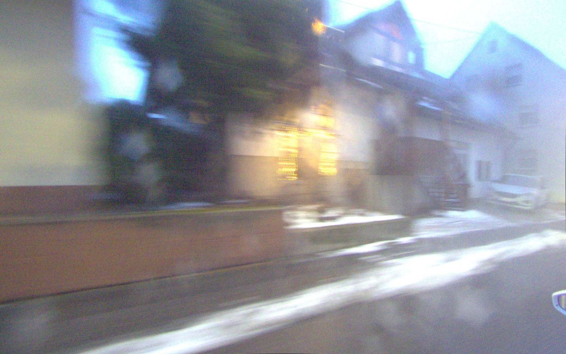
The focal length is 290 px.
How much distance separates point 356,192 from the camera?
9.74 meters

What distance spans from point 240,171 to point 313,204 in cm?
192

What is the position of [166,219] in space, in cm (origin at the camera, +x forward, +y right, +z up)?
(386, -157, -52)

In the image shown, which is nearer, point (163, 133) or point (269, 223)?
point (269, 223)

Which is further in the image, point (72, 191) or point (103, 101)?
point (103, 101)

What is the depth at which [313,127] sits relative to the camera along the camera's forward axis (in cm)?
834

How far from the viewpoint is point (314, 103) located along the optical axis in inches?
188

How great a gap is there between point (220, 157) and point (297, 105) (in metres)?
1.73

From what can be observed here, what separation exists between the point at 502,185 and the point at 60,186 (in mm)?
15848

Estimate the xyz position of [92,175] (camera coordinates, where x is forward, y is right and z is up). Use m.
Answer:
(4.55, -3.03, 0.05)

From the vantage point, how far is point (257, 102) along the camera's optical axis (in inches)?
195

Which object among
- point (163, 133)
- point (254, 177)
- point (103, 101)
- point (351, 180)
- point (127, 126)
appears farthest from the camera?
point (351, 180)

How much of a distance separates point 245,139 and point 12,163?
167 inches

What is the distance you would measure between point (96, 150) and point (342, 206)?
15.6 feet

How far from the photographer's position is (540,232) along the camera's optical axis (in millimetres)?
7720

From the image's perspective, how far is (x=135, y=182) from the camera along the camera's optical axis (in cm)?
495

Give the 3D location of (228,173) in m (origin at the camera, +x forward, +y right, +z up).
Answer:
(6.62, -1.30, 0.13)

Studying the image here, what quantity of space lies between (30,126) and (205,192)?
2540mm

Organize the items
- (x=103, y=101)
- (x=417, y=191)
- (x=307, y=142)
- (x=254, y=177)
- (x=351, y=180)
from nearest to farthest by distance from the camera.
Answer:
(x=103, y=101)
(x=254, y=177)
(x=307, y=142)
(x=351, y=180)
(x=417, y=191)

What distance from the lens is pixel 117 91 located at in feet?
15.1

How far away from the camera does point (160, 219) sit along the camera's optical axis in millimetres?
3868

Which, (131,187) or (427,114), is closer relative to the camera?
(131,187)

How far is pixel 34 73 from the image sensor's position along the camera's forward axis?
383cm
